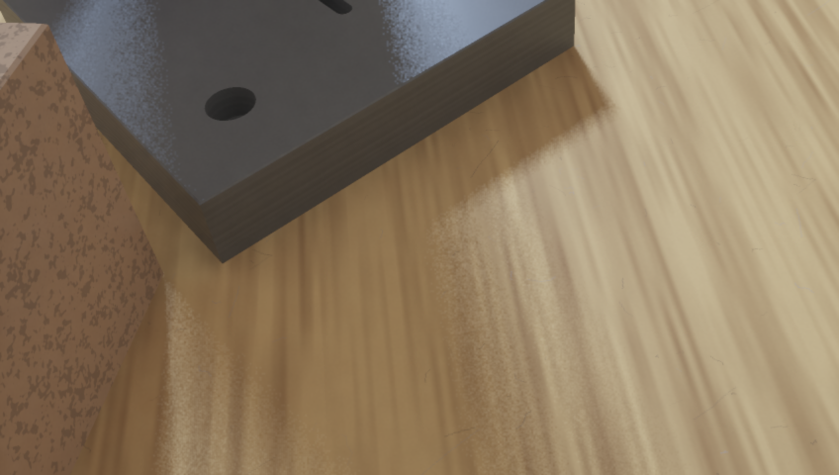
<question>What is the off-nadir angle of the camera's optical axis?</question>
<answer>About 43°</answer>
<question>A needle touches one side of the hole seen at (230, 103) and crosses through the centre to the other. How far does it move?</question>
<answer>About 15 mm</answer>
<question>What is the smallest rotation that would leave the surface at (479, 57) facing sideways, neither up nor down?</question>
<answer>About 0°</answer>
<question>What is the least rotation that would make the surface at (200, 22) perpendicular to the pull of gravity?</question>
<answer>About 0°</answer>
